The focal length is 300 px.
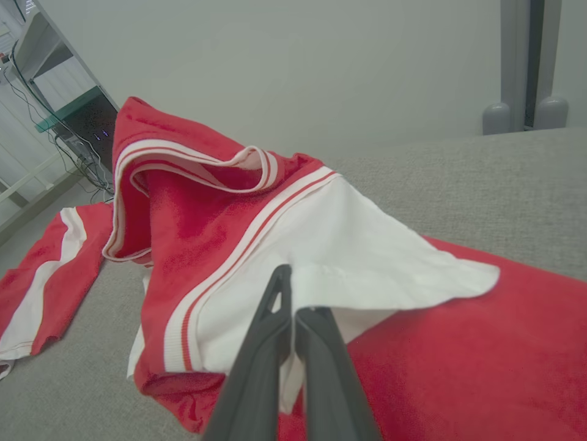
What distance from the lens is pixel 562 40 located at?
0.399 meters

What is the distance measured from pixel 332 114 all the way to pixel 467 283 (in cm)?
55.5

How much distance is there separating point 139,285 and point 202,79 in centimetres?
60.0

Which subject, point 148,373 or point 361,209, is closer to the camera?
point 148,373

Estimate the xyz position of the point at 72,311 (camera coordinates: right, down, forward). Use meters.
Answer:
(-0.204, 0.084, 0.266)

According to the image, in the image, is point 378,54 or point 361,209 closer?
point 361,209

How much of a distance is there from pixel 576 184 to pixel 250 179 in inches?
7.18

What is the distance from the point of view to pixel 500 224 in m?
0.162

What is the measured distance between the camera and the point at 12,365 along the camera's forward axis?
0.251 metres

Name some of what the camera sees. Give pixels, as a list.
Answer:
- white panel [362,263]

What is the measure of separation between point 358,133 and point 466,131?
0.195m

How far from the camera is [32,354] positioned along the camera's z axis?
0.244 meters

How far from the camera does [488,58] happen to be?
0.452 metres

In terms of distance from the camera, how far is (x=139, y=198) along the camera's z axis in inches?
7.13

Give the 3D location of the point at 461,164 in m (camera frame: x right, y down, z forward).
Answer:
(0.120, -0.040, 0.219)

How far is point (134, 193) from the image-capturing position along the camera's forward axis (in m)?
0.178

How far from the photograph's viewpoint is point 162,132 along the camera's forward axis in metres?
0.178

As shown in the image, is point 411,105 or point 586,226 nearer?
point 586,226
